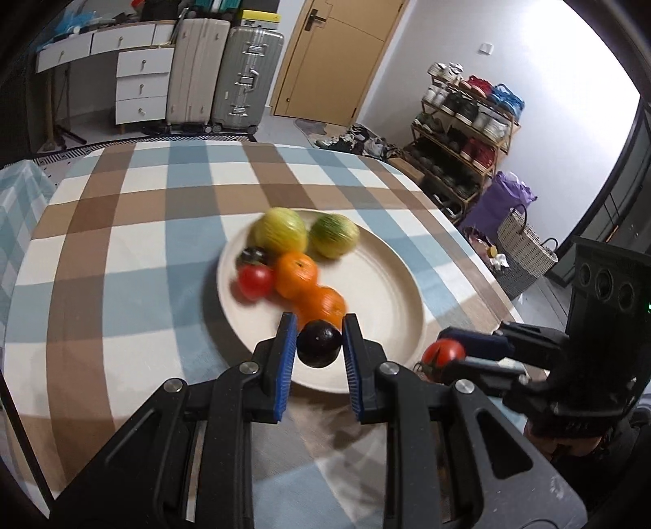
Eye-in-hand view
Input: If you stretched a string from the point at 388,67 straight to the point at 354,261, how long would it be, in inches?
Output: 101.9in
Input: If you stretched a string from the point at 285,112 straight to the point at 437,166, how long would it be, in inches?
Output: 56.3in
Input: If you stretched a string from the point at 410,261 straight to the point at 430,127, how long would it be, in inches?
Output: 62.8in
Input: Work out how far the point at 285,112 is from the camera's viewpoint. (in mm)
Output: The point at 285,112 sits about 2037mm away.
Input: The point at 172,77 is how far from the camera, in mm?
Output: It's roughly 993mm from the lens.
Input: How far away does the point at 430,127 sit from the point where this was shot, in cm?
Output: Approximately 147.2cm.
